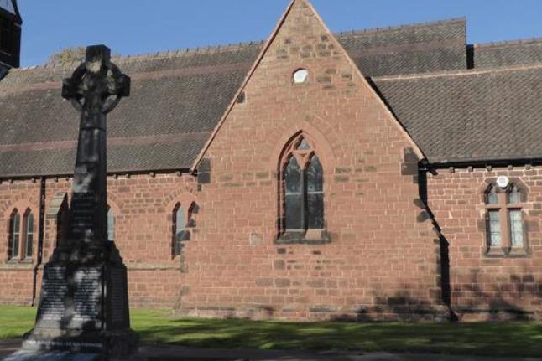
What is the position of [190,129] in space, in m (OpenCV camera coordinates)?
(-3.25, -2.08, 28.10)

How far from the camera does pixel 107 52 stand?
13.0 m

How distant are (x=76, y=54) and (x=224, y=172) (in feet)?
115

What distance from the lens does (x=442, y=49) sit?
28.4 m

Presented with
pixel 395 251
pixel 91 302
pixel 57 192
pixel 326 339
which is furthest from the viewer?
pixel 57 192

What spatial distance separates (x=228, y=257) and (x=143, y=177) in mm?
6572

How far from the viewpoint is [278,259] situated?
2172 centimetres

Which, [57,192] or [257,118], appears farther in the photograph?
[57,192]

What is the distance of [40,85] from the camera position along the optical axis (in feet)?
112

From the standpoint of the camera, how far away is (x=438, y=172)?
71.8 ft

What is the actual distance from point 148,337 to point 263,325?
3.97 metres

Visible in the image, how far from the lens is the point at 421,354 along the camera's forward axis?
13.6 metres

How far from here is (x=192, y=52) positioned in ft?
108

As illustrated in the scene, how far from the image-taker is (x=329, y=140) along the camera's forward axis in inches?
861

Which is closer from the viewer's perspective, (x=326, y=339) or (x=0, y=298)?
(x=326, y=339)

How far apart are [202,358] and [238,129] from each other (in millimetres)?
11281

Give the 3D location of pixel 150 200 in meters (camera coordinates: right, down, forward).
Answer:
(-4.66, 0.78, 26.89)

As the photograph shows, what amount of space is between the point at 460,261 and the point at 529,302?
221 cm

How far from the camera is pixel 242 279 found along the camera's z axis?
2199 centimetres

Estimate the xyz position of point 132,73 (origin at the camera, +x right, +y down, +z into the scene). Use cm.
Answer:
(-658, -512, 3282)

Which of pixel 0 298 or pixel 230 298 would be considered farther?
pixel 0 298

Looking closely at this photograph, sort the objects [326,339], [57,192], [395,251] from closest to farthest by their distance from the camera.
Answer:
[326,339]
[395,251]
[57,192]

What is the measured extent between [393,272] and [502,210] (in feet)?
12.8
